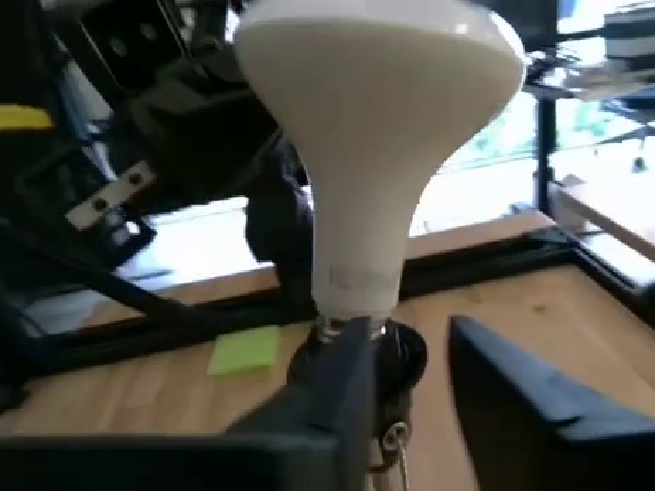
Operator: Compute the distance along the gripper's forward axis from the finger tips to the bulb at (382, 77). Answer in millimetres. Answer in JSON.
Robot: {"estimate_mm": 9}
